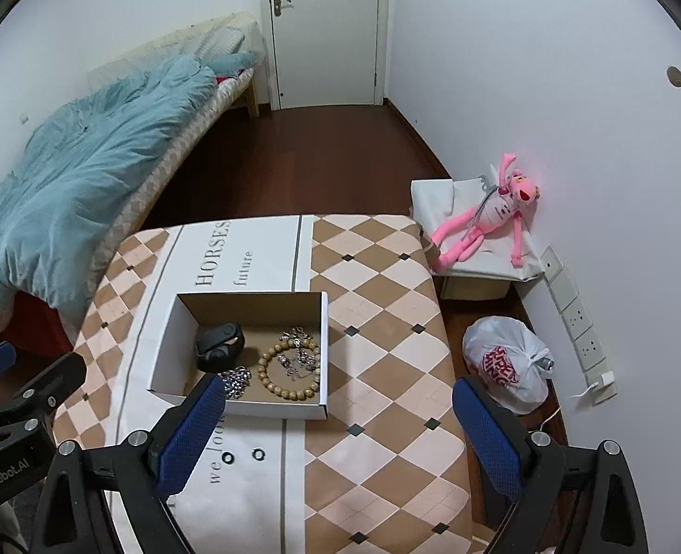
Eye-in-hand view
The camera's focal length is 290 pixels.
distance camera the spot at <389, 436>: 26.5 cm
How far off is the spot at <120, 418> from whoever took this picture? 25.6 cm
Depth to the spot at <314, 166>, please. 144.3 cm
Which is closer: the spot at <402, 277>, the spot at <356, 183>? the spot at <402, 277>
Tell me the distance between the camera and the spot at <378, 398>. 29.3 cm
